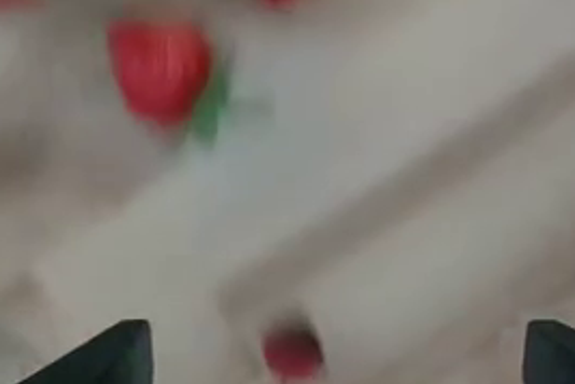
Tell me if the small strawberry located at (x=158, y=50) is wider than 3 in. Reply YES or NO. NO.
I'd like the distance from the camera to the small strawberry located at (x=158, y=50). In inches, please. A rough figure will do. Tell me briefly. Estimated at 8 in.
